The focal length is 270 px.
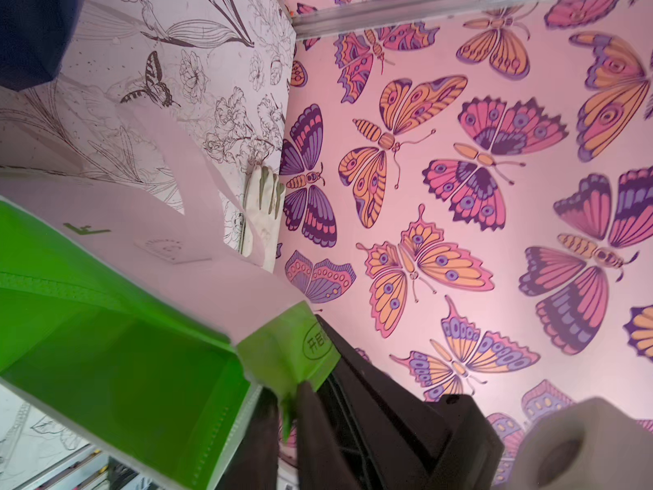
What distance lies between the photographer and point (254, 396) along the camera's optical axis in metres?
0.080

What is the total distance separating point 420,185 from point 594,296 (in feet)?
1.042

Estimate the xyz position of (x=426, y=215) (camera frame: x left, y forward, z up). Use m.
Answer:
(-0.196, 0.586, 0.057)

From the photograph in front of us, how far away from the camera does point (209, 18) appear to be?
1.253ft

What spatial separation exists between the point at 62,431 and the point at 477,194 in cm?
70.0

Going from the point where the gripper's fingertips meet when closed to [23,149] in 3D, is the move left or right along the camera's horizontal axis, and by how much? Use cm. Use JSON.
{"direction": "left", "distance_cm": 25.6}

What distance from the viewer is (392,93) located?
1.979ft

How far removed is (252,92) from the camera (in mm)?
504

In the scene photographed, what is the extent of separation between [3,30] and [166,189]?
9.03 inches

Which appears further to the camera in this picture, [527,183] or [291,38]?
[291,38]

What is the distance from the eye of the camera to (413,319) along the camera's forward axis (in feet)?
1.959

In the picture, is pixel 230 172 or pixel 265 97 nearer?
pixel 230 172

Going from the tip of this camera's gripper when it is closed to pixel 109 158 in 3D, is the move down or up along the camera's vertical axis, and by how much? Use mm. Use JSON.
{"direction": "up", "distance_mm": 141}

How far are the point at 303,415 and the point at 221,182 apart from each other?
0.443 m

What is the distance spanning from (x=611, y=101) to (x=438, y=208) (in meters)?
0.284

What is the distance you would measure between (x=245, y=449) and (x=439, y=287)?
1.870ft

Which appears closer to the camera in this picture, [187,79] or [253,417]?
[253,417]

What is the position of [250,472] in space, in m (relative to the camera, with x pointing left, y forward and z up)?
(0.016, 0.057, -0.045)

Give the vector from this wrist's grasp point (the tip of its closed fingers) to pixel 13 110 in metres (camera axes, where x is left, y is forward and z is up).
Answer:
(0.254, 0.103, 0.157)

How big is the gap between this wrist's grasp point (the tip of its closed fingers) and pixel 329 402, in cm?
4.4

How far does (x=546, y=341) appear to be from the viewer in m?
0.530

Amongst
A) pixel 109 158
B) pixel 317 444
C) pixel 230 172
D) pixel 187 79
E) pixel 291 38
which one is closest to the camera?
pixel 317 444

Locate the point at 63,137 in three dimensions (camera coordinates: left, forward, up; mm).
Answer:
(257, 234, 99)

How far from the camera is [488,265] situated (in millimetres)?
555

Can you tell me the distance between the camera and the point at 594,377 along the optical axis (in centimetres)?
51.2

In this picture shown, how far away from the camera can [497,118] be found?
546mm

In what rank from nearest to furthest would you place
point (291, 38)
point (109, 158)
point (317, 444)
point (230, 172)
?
point (317, 444)
point (109, 158)
point (230, 172)
point (291, 38)
